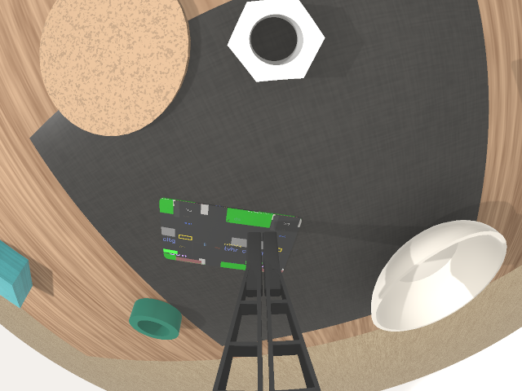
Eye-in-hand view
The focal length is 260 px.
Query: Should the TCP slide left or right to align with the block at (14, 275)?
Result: left
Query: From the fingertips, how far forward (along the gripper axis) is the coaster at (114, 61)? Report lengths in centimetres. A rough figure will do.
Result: 1 cm
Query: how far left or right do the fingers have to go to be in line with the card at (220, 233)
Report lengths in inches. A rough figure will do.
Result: 1 in left
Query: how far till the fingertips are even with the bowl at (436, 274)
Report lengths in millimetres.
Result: 5 mm
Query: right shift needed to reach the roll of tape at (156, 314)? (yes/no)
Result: no
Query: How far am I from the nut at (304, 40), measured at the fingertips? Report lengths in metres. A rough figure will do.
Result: 0.10 m
